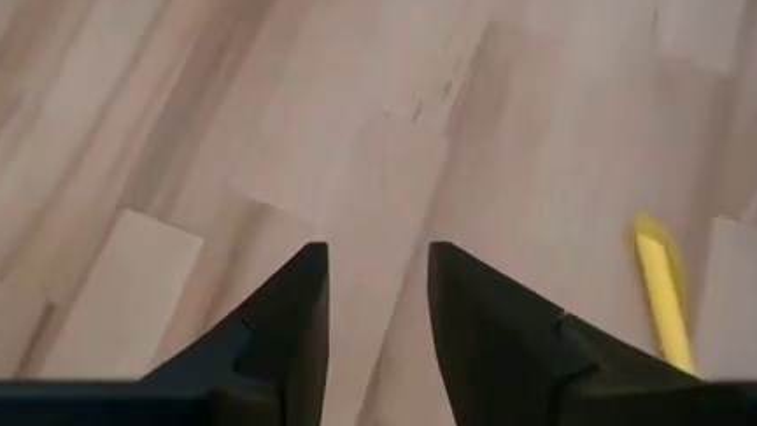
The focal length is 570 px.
Query: Between saying the yellow marker at pixel (x=663, y=267) is on the photo's right and saying it is on the photo's left, which is accurate, the second or the first?
Result: the first
Query: To spot the yellow marker at pixel (x=663, y=267) near the beginning of an edge-to-edge sweep of the photo, should the sweep begin at the right or left edge?
Result: right
